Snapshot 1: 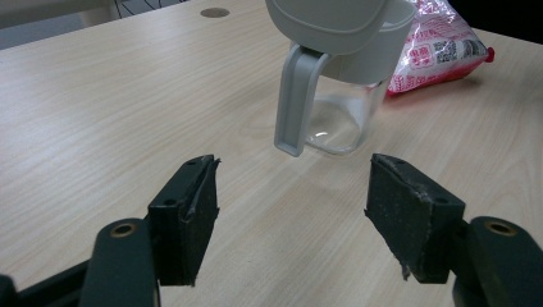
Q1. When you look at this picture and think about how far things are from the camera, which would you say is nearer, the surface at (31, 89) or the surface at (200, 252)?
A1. surface at (200, 252)

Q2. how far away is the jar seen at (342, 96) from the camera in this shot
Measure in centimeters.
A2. 28.8

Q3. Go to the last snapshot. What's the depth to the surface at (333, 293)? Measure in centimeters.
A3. 14.9

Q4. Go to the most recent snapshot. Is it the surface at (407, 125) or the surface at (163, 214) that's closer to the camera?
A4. surface at (163, 214)

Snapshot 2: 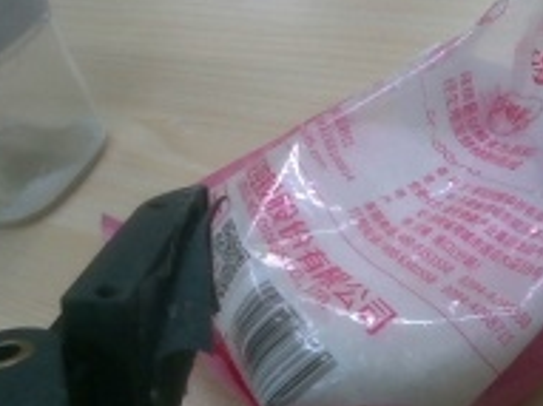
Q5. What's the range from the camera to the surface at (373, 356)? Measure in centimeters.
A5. 13.1

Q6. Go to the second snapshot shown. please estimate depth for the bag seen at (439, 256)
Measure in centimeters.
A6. 14.1

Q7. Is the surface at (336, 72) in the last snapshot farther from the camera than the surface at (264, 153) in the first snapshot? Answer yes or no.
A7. yes

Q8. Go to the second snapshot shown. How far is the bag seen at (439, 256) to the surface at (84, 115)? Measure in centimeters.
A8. 16.9

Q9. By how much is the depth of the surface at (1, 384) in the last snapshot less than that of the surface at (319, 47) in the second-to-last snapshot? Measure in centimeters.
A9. 9.4

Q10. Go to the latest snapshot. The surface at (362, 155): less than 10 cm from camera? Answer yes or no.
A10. no

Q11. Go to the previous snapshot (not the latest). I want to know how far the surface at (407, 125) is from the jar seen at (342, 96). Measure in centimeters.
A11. 7.0

